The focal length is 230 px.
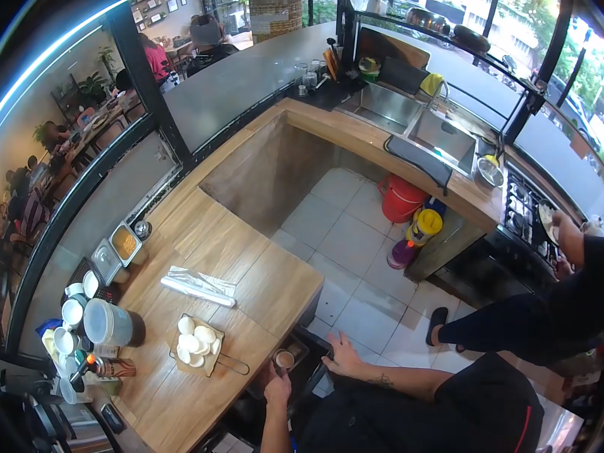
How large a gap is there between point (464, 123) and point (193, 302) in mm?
1624

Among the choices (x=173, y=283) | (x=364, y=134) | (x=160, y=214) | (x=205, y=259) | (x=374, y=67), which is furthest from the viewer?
(x=374, y=67)

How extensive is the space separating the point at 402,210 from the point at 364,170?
21.22 inches

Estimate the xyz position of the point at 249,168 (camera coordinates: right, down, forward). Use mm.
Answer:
(-259, -289, 1111)

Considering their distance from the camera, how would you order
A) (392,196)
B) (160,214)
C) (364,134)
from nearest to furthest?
(160,214) → (364,134) → (392,196)

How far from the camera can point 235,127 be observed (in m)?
0.952

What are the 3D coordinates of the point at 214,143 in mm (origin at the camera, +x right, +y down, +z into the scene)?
(-377, -357, 912)

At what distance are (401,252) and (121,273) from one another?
156.5 centimetres

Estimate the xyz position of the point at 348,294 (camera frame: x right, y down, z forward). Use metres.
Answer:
(0.315, 0.467, 1.520)

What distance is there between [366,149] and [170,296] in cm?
95.4

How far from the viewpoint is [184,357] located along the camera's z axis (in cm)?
53.0

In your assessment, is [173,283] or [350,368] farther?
[173,283]

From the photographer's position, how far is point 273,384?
57.7cm

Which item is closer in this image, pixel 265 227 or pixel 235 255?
pixel 235 255

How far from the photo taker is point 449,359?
3.920 feet

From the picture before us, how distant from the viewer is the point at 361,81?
3.966 ft

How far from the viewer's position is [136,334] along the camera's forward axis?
1.880 ft

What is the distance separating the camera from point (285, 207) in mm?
1671

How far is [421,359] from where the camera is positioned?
1252mm

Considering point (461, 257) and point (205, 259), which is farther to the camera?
point (461, 257)

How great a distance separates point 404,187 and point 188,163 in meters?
1.251

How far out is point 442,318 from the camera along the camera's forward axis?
136.2cm

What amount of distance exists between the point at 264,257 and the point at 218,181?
0.458 m
